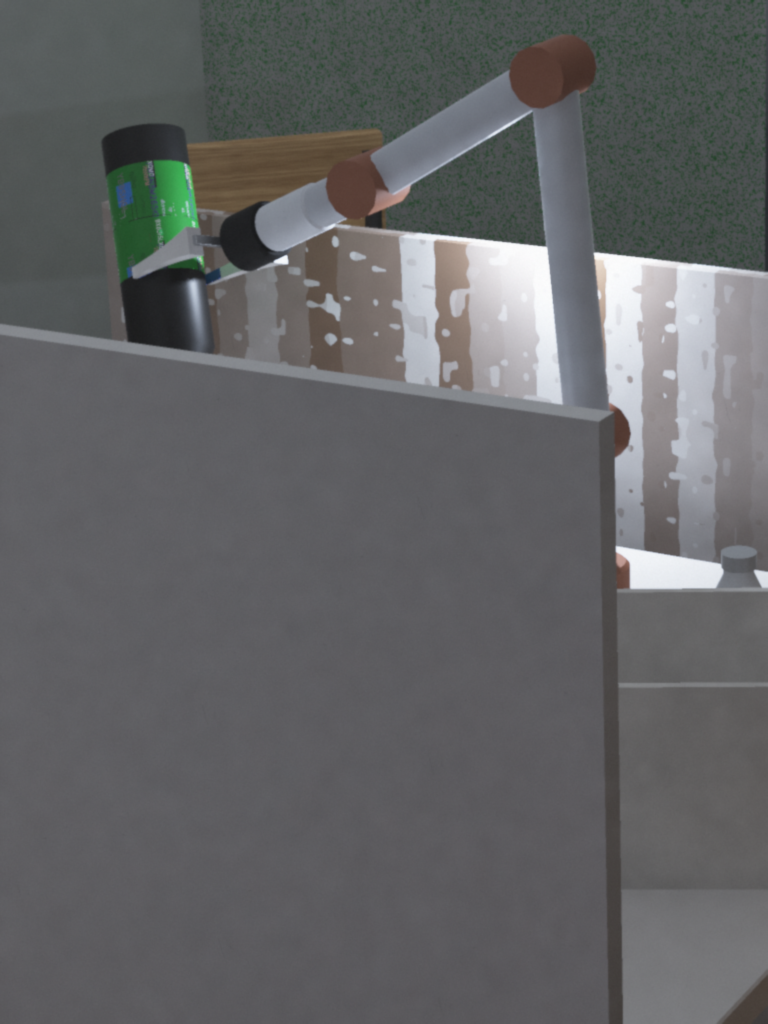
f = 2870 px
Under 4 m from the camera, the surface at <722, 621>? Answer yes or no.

yes

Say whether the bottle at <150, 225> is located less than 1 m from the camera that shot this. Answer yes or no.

no

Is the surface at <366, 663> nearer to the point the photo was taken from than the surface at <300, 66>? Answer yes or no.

yes

